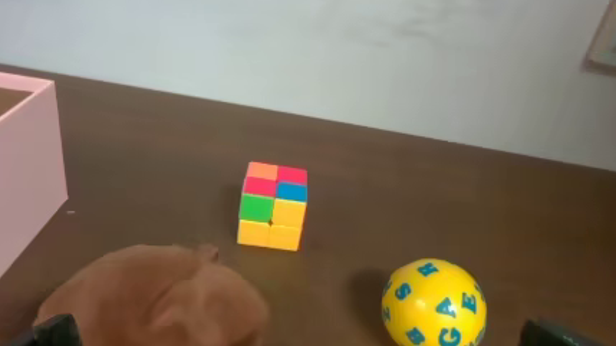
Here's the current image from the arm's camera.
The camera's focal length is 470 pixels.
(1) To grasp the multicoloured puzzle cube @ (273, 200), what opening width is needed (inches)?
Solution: Around 1.9 in.
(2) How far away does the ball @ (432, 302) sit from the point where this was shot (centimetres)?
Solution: Around 27.4 cm.
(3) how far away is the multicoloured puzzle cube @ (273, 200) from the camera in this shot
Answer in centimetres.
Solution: Around 35.3 cm.
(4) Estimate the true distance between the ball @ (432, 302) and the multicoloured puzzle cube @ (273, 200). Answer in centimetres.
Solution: Around 13.8 cm.
